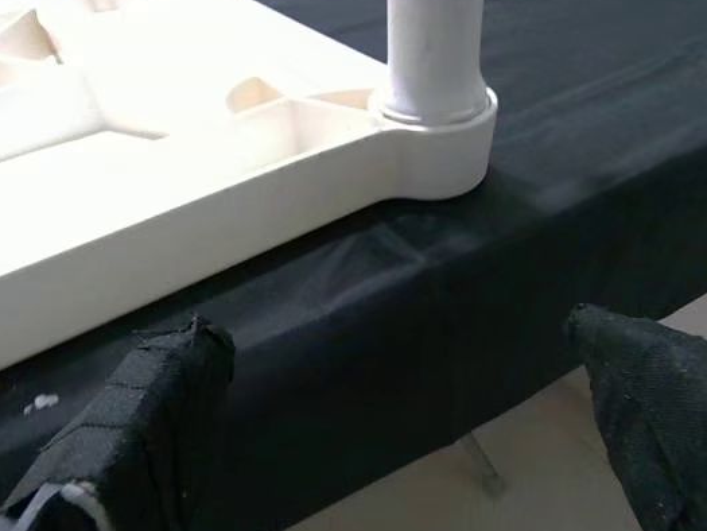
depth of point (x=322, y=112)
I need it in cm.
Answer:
24.1 cm
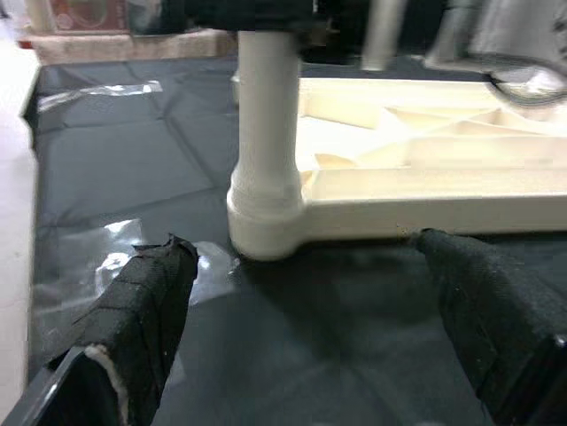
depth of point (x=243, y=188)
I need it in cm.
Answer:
22.9 cm
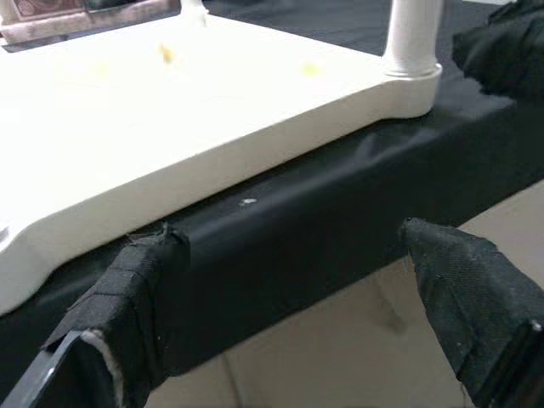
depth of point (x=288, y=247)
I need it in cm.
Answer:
22.1 cm
